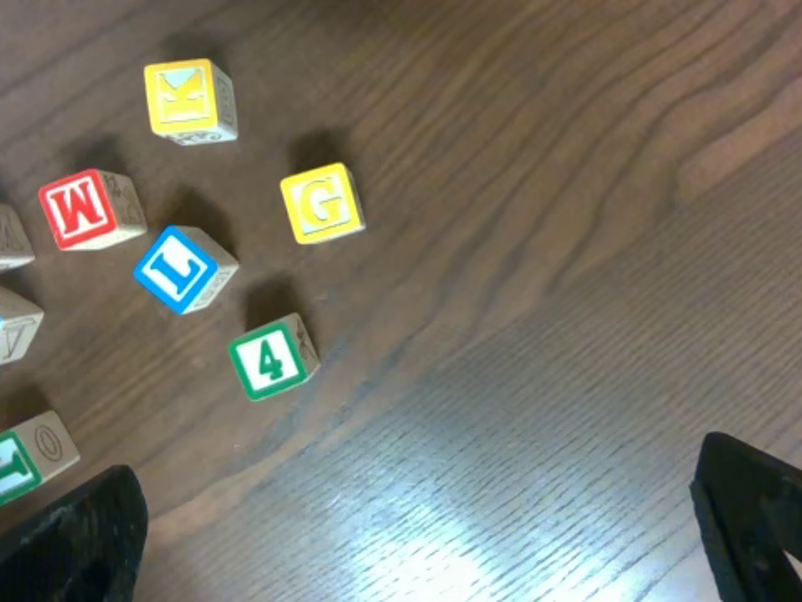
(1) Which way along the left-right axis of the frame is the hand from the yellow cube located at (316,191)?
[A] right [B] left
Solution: [A]
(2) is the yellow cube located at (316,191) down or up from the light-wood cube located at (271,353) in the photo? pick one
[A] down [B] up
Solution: [B]
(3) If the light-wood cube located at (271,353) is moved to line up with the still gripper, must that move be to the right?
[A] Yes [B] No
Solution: [A]
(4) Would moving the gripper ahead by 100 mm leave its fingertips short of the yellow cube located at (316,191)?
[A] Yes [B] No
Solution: [A]
